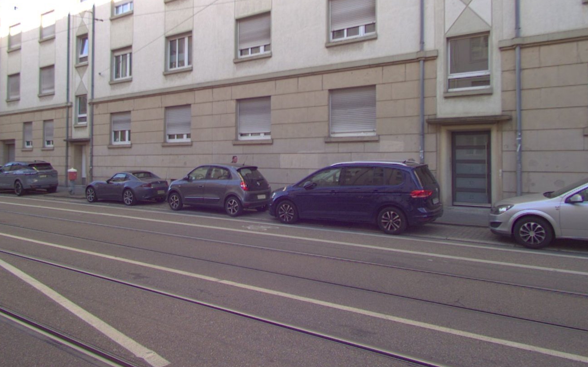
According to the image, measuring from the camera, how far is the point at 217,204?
44.7 feet

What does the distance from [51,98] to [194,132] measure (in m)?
12.0

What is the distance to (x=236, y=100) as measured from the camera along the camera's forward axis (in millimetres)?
17922

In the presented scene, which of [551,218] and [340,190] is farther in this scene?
[340,190]

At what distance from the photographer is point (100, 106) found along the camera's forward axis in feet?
73.7

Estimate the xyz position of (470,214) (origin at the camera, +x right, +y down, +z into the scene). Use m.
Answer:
(4.81, 0.81, 13.36)

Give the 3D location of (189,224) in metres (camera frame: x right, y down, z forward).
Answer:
(-2.66, 1.01, 11.24)

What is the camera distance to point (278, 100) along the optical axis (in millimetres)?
16821

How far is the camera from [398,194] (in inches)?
420

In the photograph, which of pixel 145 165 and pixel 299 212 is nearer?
pixel 299 212

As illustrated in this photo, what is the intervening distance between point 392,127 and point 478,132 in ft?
7.89

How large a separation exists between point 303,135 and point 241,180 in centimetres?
391

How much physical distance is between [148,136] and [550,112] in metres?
15.7

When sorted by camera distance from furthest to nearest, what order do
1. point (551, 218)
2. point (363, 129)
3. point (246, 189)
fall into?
point (363, 129) > point (246, 189) > point (551, 218)

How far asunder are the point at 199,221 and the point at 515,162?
8690mm

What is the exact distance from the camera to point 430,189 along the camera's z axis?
10.6m

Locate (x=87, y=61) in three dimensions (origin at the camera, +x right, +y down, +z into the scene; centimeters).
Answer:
(-1221, -699, 2498)

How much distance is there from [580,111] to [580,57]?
133cm

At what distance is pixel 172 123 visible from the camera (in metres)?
20.0

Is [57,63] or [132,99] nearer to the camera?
[132,99]

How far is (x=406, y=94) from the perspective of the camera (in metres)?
14.4

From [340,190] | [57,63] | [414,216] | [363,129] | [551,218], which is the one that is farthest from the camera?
[57,63]

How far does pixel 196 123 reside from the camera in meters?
18.9
